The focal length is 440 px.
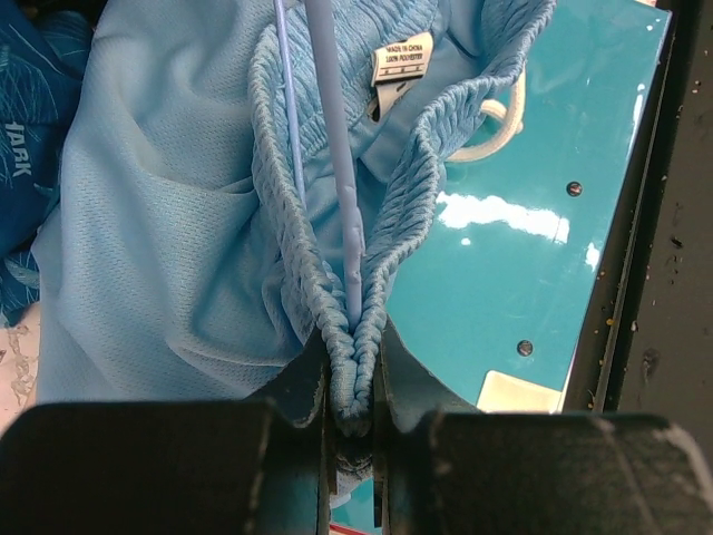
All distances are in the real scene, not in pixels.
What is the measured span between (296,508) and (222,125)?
14.1 cm

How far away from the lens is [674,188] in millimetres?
258

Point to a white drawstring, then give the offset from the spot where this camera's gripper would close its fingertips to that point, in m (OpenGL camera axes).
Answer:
(514, 117), offset (0.071, 0.088, -0.050)

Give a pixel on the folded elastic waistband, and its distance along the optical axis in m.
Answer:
[335,301], 0.117 m

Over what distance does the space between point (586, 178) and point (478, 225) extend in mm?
64

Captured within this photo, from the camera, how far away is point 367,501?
21.1 cm

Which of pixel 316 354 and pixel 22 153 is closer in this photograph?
pixel 316 354

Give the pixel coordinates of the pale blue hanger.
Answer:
[335,167]

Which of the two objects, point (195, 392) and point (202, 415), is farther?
point (195, 392)

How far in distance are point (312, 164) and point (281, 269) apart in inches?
1.93

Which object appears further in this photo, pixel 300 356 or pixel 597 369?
pixel 597 369

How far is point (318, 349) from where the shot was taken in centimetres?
10.8

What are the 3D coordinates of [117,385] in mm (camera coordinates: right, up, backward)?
(-91, -43, -162)

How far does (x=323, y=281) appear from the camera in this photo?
0.395 feet

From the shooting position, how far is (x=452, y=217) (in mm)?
220

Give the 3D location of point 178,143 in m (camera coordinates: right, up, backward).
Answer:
(-0.068, 0.047, -0.161)

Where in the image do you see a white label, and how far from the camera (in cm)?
(397, 67), 17.3 cm

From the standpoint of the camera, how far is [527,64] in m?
0.226

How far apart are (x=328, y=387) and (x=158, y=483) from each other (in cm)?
6.4

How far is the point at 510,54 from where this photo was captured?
0.575 ft

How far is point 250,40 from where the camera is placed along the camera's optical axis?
0.166m
